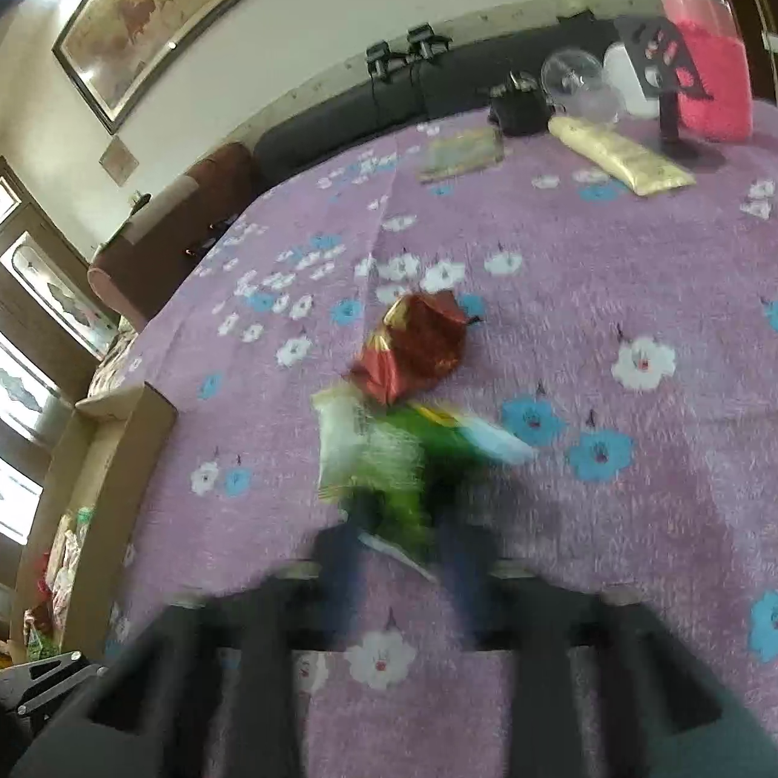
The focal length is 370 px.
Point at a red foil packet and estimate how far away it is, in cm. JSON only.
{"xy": [417, 344], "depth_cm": 14.3}
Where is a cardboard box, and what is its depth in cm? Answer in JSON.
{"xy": [114, 481], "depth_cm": 19.2}
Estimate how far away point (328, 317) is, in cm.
22.5
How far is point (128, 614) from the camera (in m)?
0.158
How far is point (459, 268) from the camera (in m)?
0.197
